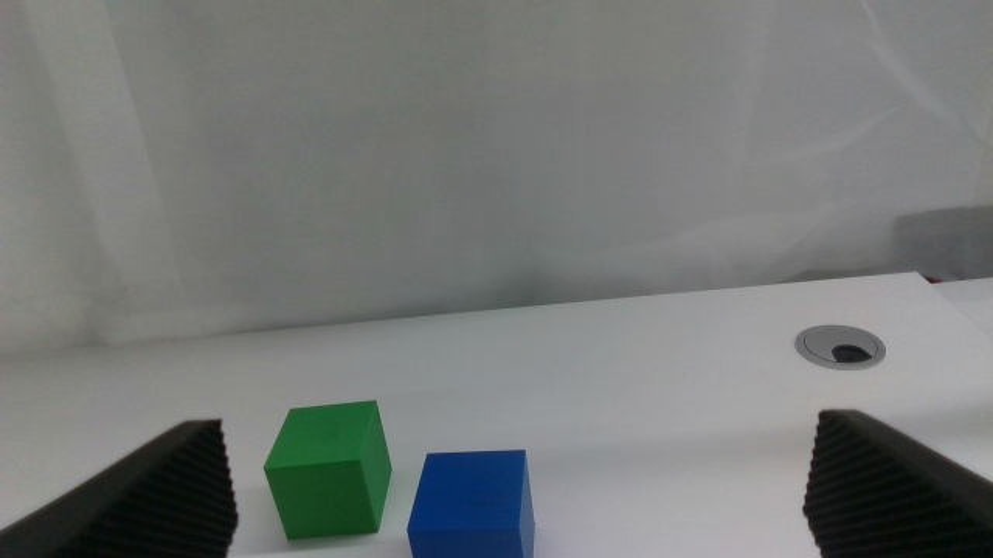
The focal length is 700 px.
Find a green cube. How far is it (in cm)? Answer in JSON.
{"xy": [325, 468], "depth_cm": 35.7}
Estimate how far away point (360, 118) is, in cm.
52.9
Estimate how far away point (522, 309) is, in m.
0.58
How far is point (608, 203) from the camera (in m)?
0.57
